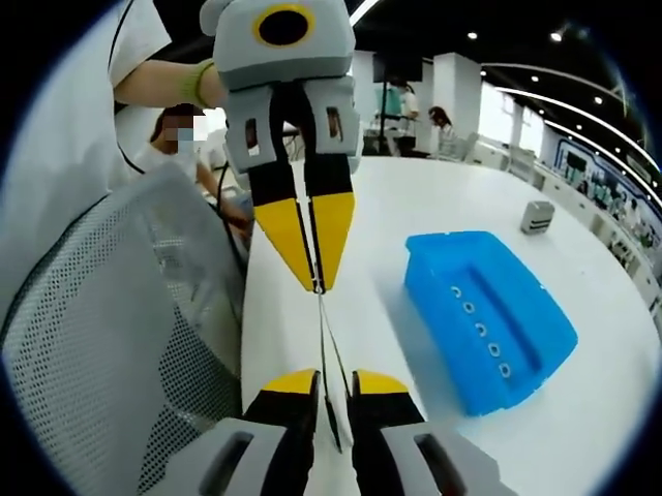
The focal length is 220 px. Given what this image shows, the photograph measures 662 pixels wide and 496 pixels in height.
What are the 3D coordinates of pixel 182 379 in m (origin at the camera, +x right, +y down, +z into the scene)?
(-0.121, 0.091, 0.127)

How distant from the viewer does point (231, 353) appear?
0.18 metres

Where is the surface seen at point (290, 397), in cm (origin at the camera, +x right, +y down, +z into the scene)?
(-1.7, 5.3, 7.6)

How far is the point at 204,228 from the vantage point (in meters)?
0.21

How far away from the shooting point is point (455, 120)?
2722 mm

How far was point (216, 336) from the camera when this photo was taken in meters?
0.18

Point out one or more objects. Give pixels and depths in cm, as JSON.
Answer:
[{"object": "tweezers", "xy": [323, 342], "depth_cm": 16.7}]

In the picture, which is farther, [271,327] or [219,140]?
[219,140]

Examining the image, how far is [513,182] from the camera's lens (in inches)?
25.05

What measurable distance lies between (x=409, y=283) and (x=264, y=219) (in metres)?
0.16

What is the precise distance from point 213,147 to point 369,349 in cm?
472.1

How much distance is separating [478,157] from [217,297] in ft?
12.25

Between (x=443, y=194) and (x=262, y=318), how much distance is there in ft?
1.44

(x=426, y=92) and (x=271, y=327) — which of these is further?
(x=426, y=92)

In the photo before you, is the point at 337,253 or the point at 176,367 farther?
the point at 176,367

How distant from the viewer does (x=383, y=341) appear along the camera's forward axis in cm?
17.0

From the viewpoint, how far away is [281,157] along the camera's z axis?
3.93 inches

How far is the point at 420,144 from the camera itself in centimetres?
375.5
